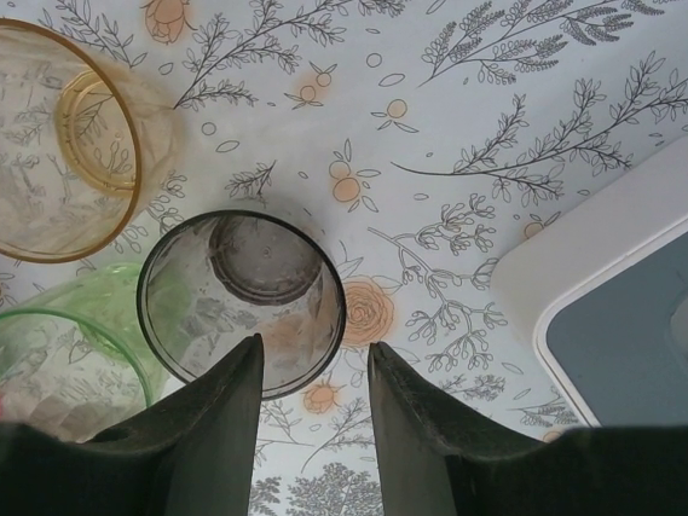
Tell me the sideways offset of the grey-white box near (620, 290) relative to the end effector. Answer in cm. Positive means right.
11.6
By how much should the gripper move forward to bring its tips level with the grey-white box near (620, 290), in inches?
1.3
